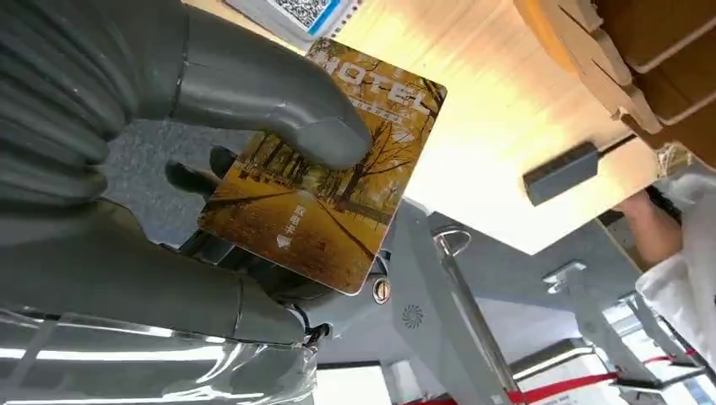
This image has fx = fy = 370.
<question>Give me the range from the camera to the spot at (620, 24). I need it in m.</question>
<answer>About 0.132 m.</answer>
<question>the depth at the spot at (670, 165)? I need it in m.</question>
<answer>Looks like 0.423 m.</answer>
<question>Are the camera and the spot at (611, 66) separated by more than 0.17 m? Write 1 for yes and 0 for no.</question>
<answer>0</answer>
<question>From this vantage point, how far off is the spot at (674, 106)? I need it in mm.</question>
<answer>135 mm.</answer>
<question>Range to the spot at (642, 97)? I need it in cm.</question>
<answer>Approximately 13.3 cm.</answer>
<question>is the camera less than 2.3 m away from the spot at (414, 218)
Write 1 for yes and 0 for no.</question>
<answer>1</answer>
